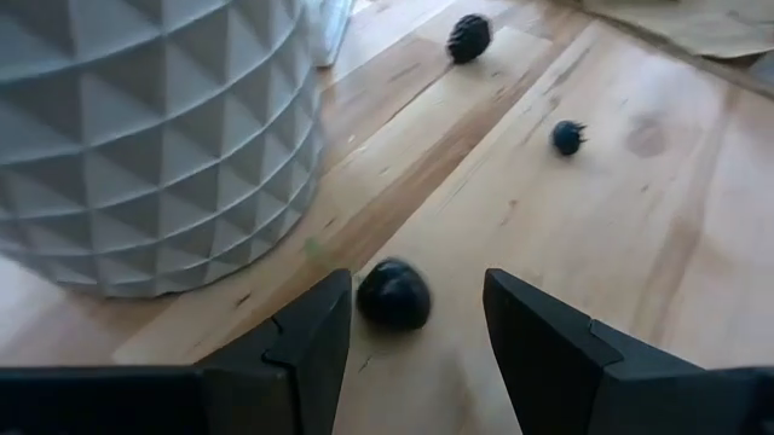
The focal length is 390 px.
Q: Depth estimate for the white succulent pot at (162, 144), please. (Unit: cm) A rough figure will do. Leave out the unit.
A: 9
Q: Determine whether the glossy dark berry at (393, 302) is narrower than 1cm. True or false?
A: false
